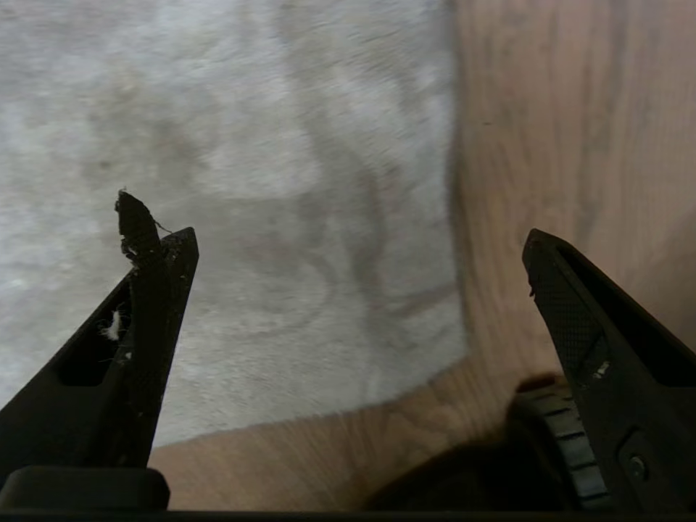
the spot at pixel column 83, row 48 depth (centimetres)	25.3
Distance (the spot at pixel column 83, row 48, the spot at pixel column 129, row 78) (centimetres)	2.7
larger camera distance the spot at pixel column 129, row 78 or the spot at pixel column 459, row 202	spot at pixel column 459, row 202
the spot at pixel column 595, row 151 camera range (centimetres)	36.5
